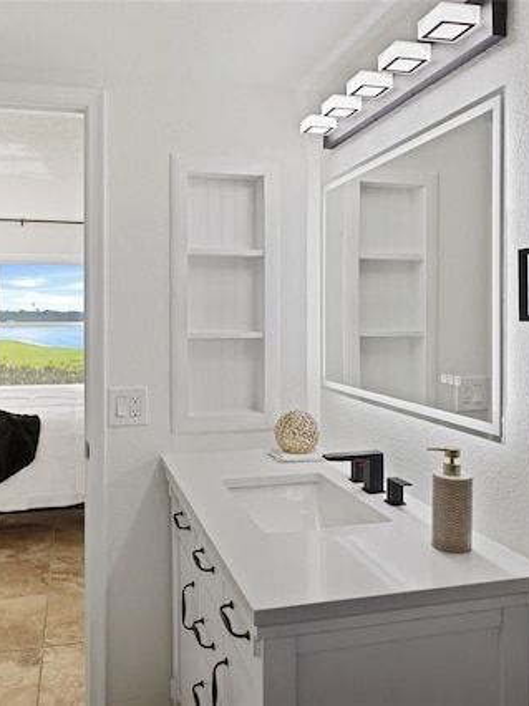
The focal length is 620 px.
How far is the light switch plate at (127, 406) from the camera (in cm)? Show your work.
Edges: (128, 386), (128, 426)
Actual span ≈ 13.7 cm
Span in the image = 426 - 386 = 40 px
Distance from the camera = focal length × actual span / span in the image = 620 × 13.7 / 40 = 212.3 cm
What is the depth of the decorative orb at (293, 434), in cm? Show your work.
Edges: (273, 432), (319, 432)
Actual span ≈ 15.3 cm
Span in the image = 319 - 273 = 46 px
Distance from the camera = focal length × actual span / span in the image = 620 × 15.3 / 46 = 206.2 cm
